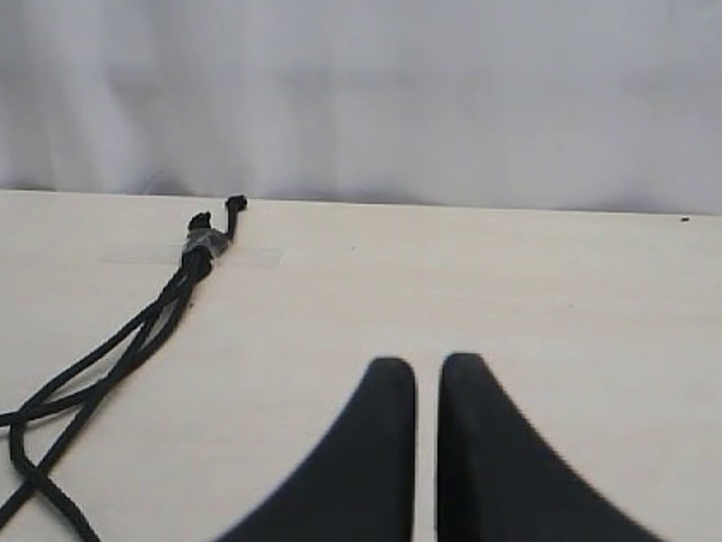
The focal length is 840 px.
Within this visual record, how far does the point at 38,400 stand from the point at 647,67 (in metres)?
0.497

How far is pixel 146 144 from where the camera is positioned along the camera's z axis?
77.1 centimetres

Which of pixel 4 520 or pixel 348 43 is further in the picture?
pixel 348 43

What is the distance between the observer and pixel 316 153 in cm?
75.1

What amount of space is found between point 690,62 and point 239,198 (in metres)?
0.394

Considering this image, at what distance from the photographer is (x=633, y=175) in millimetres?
706

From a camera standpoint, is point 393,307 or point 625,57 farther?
point 625,57

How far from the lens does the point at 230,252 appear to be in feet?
2.219

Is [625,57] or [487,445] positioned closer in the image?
[487,445]

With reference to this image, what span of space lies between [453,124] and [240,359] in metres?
0.292

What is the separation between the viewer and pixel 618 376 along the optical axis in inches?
20.01

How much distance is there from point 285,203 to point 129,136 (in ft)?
0.501

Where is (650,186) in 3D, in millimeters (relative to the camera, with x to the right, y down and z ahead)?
(247, -72, 708)

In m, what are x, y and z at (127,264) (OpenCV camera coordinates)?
(-0.180, -0.005, 0.664)

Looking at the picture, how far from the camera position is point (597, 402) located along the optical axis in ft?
1.599

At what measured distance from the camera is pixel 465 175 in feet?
2.410

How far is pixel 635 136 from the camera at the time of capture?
0.687 m

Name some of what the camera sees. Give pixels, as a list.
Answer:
- cord (112, 355)
